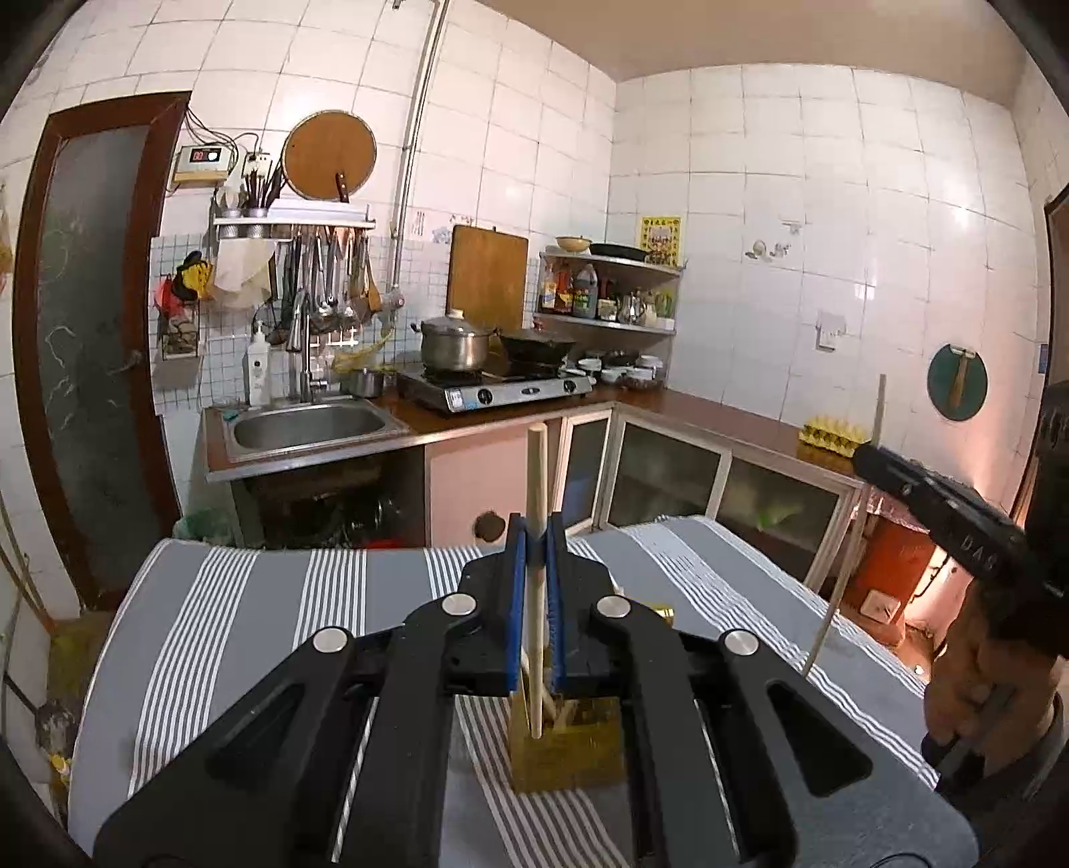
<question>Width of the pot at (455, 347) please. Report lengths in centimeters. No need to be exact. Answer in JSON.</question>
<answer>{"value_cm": 23}</answer>
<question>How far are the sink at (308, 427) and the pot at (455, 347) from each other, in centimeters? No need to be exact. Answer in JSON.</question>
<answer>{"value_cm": 54}</answer>
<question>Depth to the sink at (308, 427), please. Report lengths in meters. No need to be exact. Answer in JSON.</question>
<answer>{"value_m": 1.07}</answer>
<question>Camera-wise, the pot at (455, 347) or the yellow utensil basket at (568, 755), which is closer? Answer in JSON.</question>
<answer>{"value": "yellow utensil basket"}</answer>
